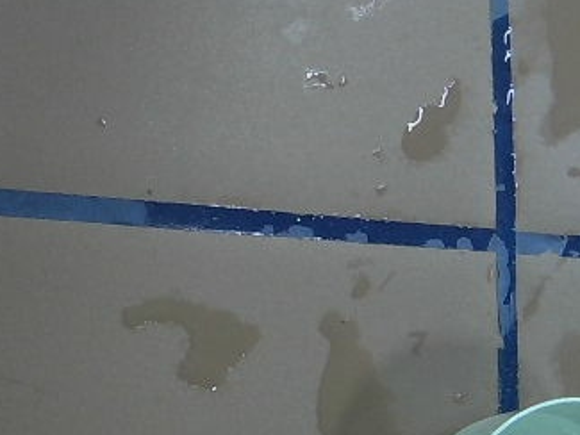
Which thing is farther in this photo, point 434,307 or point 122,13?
point 434,307

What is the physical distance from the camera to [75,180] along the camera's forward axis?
0.300 metres

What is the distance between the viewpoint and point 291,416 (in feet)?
1.052

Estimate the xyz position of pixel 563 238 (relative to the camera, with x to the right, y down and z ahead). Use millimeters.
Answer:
(121, 9, 383)

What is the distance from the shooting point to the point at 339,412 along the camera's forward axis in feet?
1.080

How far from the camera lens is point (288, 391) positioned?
0.321m

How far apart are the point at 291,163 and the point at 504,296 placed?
0.367 ft

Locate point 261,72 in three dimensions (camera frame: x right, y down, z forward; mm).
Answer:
(-12, -58, 335)

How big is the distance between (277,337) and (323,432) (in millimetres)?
42

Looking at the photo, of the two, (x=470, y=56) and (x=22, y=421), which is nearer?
(x=22, y=421)

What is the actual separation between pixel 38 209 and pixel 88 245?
22 millimetres

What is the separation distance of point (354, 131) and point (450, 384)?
0.113m

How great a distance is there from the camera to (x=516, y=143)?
0.380 metres

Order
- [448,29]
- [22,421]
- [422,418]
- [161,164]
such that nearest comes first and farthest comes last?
[22,421] → [161,164] → [422,418] → [448,29]

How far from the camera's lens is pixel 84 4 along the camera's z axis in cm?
31.0

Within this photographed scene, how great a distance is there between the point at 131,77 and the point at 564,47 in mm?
205

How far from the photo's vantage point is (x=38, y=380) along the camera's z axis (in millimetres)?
285

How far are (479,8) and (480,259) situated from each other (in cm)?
11.2

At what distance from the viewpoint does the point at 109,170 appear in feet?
1.001

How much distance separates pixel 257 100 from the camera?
1.093ft

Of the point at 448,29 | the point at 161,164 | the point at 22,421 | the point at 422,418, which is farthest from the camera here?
the point at 448,29

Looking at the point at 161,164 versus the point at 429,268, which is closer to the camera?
the point at 161,164

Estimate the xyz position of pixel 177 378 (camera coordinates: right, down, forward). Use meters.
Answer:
(-0.042, 0.060, 0.305)
